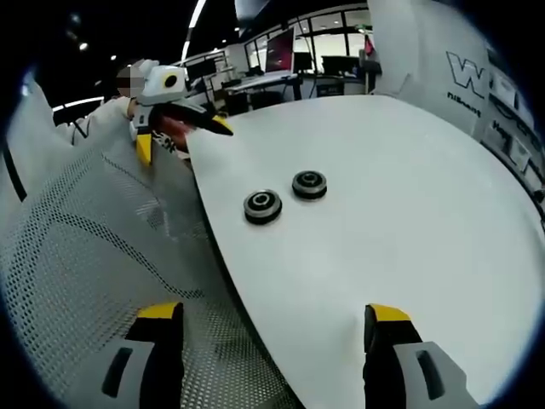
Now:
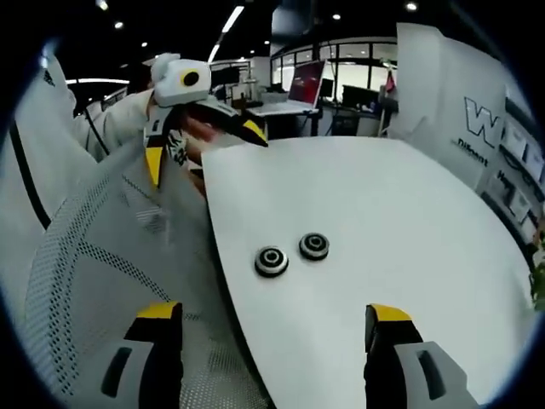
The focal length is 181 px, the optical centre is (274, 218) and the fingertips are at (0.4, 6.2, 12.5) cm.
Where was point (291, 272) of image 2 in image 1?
[285, 214]
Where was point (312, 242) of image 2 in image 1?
[306, 179]
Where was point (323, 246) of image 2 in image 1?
[319, 182]
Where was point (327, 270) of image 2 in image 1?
[325, 209]
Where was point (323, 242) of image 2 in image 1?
[318, 178]
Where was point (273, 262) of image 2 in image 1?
[264, 205]
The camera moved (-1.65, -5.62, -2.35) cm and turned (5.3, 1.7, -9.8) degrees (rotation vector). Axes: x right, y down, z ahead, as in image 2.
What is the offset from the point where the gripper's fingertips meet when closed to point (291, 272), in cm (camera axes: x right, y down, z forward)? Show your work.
Same point in image 1: (285, 214)
Lens distortion: small
Corrected for the turn = (285, 214) rotated by (-5.3, -1.7, 9.8) degrees = (279, 232)
Parallax in y = 232 - 272 = -40 px
Pixels from centre = 232 - 218 = 14 px
Depth = (focal length · move down - pixels from centre · move ahead) / parallax = (181 · (-5.62) - 14 · (-2.35)) / (-40) = (-1017.22 - (-32.9)) / (-40) = -984.32 / (-40) = 24.6 cm
Right of the camera ≈ 2.3 cm
Down from the camera ≈ 7.6 cm
From the fingertips = (right, down, depth) - fingertips = (2.3, 7.6, 24.6) - (0.4, 6.2, 12.5) = (1.9, 1.4, 12.1) cm
Between the fingers? no
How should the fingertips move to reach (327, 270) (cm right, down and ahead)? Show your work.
Same point in image 1: (325, 209)
Lens distortion: too large to triangulate
Depth ≈ 23.9 cm
Right of the camera ≈ 7.4 cm
Down from the camera ≈ 7.4 cm
From the fingertips = (right, down, depth) - fingertips = (7.4, 7.4, 23.9) - (0.4, 6.2, 12.5) = (7.0, 1.2, 11.4) cm
Between the fingers? no
